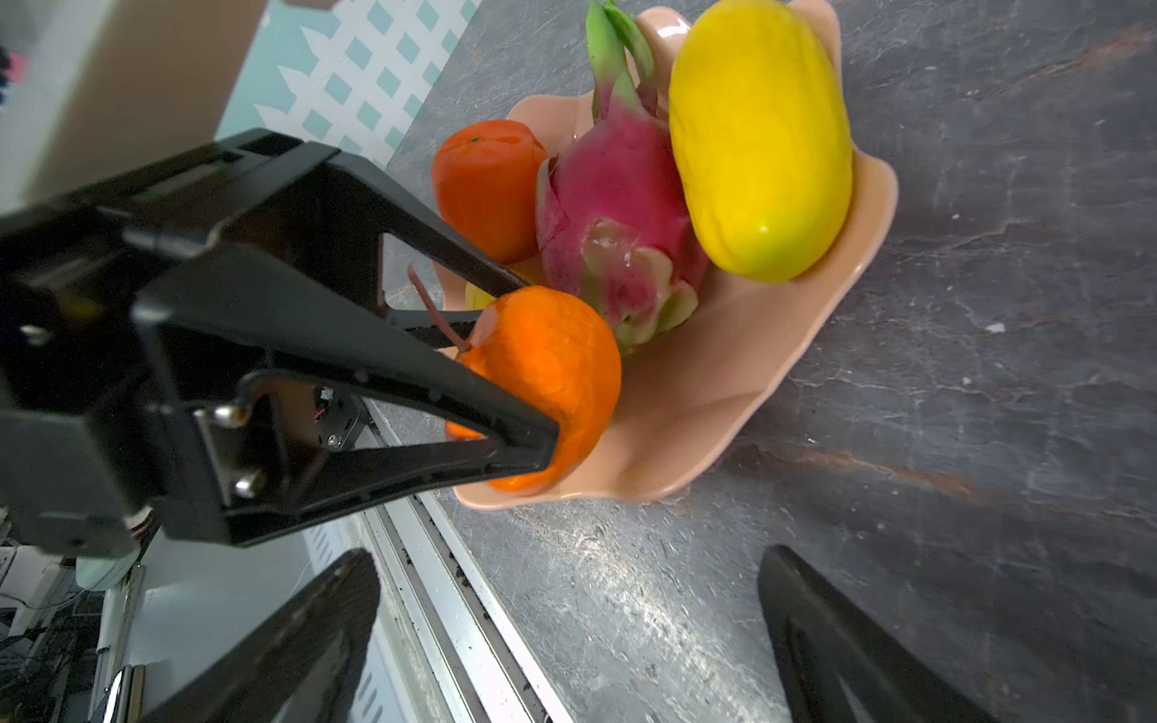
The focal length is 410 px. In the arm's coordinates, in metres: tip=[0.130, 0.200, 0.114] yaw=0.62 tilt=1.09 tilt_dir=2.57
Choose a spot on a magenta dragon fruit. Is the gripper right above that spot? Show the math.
Magenta dragon fruit: at (613, 187)
Where the gripper would land: (713, 578)
Gap right in the image ≈ 0.012 m (measured parallel to the ground, though from here the point appears left of the landing spot)
Gap up in the image ≈ 0.130 m
Image right, in the arm's axes = (cos(yaw), sin(yaw)) = (cos(0.62), sin(0.62)) = (0.814, 0.581)
Image up, in the arm's axes = (-sin(yaw), cos(yaw)) = (-0.581, 0.814)
Move = gap right × image right + gap up × image up = 0.012 × (0.814, 0.581) + 0.130 × (-0.581, 0.814) = (-0.066, 0.113) m
New position = tip + move = (0.130, 0.200) + (-0.066, 0.113) = (0.064, 0.313) m
Length of the move = √((-0.066)² + 0.113²) = 0.131 m
Lined up (within 0.02 m)? 0.131 ≥ 0.02, so no
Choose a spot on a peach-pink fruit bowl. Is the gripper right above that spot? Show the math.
Peach-pink fruit bowl: at (782, 350)
Where the gripper would land: (713, 578)
Gap right in the image ≈ 0.053 m
Gap up in the image ≈ 0.063 m
Image right, in the arm's axes = (cos(yaw), sin(yaw)) = (cos(0.62), sin(0.62)) = (0.814, 0.581)
Image up, in the arm's axes = (-sin(yaw), cos(yaw)) = (-0.581, 0.814)
Move = gap right × image right + gap up × image up = 0.053 × (0.814, 0.581) + 0.063 × (-0.581, 0.814) = (0.007, 0.082) m
New position = tip + move = (0.130, 0.200) + (0.007, 0.082) = (0.137, 0.282) m
Length of the move = √(0.007² + 0.082²) = 0.082 m
Lined up (within 0.02 m)? 0.082 ≥ 0.02, so no
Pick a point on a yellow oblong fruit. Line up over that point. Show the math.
Yellow oblong fruit: at (758, 137)
Where the gripper would land: (713, 578)
Gap right in the image ≈ 0.065 m
Gap up in the image ≈ 0.106 m
Image right, in the arm's axes = (cos(yaw), sin(yaw)) = (cos(0.62), sin(0.62)) = (0.814, 0.581)
Image up, in the arm's axes = (-sin(yaw), cos(yaw)) = (-0.581, 0.814)
Move = gap right × image right + gap up × image up = 0.065 × (0.814, 0.581) + 0.106 × (-0.581, 0.814) = (-0.009, 0.124) m
New position = tip + move = (0.130, 0.200) + (-0.009, 0.124) = (0.121, 0.324) m
Length of the move = √((-0.009)² + 0.124²) = 0.124 m
Lined up before the move (within 0.02 m)? 0.124 ≥ 0.02, so no
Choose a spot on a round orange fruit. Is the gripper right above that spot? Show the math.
Round orange fruit: at (486, 187)
Where the gripper would land: (713, 578)
Gap right in the image ≈ -0.060 m
Gap up in the image ≈ 0.173 m
Image right, in the arm's axes = (cos(yaw), sin(yaw)) = (cos(0.62), sin(0.62)) = (0.814, 0.581)
Image up, in the arm's axes = (-sin(yaw), cos(yaw)) = (-0.581, 0.814)
Move = gap right × image right + gap up × image up = -0.060 × (0.814, 0.581) + 0.173 × (-0.581, 0.814) = (-0.149, 0.106) m
New position = tip + move = (0.130, 0.200) + (-0.149, 0.106) = (-0.019, 0.306) m
Length of the move = √((-0.149)² + 0.106²) = 0.183 m
Lined up (within 0.02 m)? 0.183 ≥ 0.02, so no
